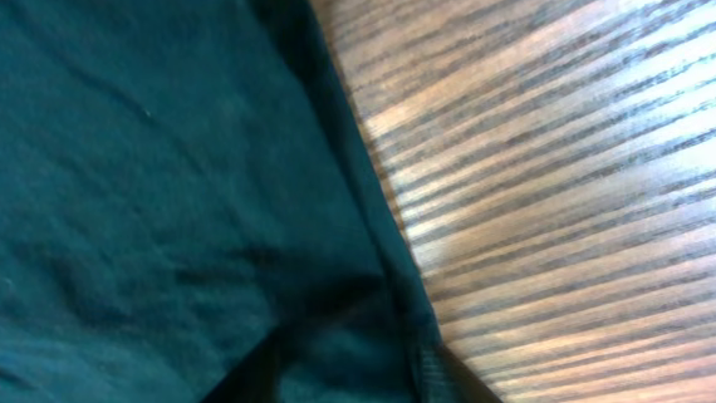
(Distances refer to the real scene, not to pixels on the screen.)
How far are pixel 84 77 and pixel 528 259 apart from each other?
0.313 feet

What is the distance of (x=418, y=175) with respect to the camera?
3.14 inches

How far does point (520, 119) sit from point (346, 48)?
3.2 centimetres

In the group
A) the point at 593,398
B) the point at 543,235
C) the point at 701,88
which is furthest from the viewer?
the point at 593,398

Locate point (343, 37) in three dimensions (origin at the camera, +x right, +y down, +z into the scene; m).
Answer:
(-0.002, -0.027, 0.066)

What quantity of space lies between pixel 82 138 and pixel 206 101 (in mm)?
30

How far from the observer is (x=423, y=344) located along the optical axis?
0.323ft

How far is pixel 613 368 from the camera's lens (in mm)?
109

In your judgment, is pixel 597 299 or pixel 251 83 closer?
pixel 251 83

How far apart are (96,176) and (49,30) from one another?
30 mm

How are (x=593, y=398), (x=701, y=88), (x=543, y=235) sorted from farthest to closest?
1. (x=593, y=398)
2. (x=543, y=235)
3. (x=701, y=88)

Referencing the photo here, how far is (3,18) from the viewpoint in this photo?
0.226 ft

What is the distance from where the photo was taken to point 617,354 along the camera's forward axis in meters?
0.106

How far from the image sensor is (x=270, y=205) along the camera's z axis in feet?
0.285

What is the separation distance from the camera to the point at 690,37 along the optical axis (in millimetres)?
61

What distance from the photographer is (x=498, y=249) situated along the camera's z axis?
89mm

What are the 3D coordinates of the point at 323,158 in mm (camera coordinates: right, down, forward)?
(-7, -8, 79)

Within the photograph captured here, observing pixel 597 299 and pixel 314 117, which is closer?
pixel 314 117

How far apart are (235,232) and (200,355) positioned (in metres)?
0.054

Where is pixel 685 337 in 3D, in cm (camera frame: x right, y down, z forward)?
(8.1, 3.4, 9.9)

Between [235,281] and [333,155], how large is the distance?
0.046m

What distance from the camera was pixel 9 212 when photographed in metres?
0.096
